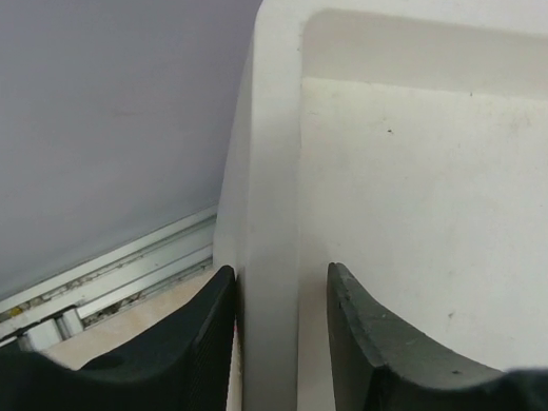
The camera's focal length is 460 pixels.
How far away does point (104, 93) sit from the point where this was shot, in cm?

Approximately 19.9 centimeters.

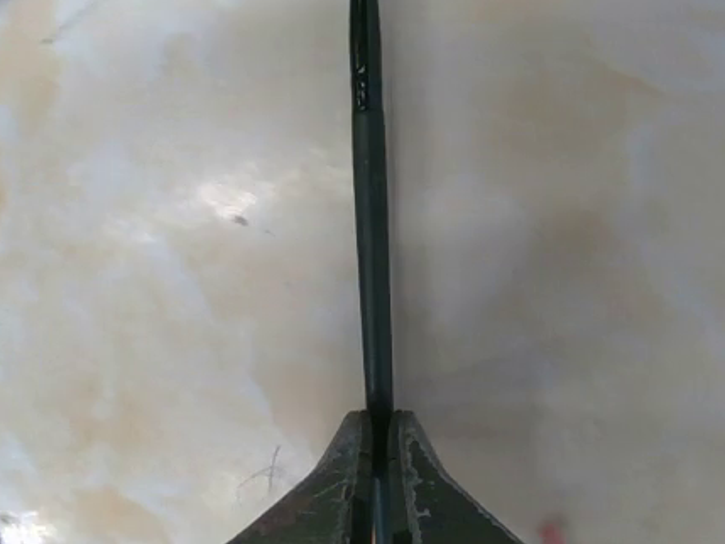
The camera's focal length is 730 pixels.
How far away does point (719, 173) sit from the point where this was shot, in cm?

Approximately 13.7 centimeters.

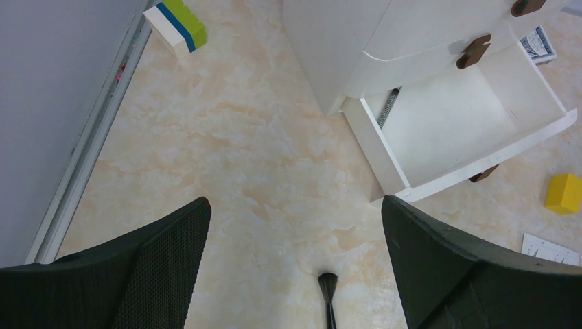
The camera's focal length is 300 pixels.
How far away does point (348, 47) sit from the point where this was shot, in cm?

Approximately 28.0 centimeters.

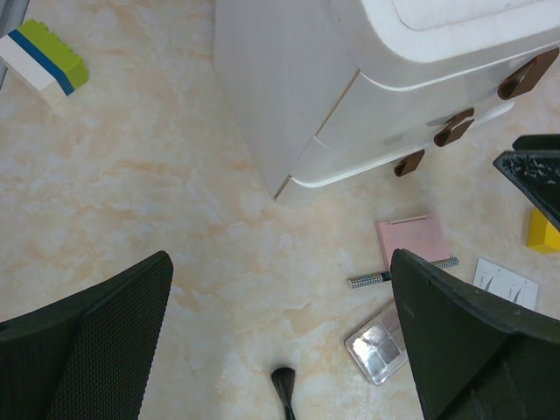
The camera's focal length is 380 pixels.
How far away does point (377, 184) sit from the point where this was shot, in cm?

Approximately 42.6 centimeters.

